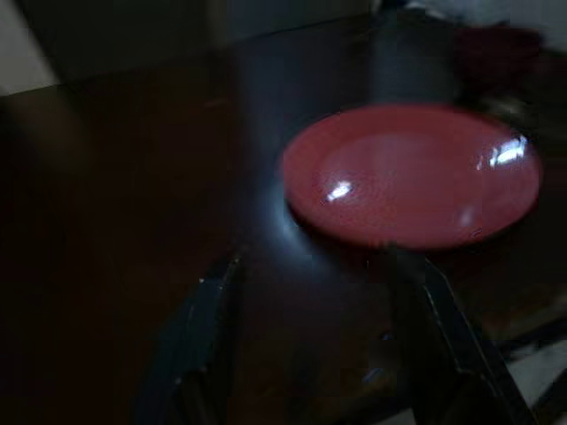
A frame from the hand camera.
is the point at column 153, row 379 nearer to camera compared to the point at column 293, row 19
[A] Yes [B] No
A
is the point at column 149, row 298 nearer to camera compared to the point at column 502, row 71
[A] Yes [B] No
A
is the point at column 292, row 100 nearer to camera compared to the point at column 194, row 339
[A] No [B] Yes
A
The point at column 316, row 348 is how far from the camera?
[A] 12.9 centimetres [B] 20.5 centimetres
B
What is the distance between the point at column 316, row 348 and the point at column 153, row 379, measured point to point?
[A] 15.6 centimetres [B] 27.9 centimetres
A
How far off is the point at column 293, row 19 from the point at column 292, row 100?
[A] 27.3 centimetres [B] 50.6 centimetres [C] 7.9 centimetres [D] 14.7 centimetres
B
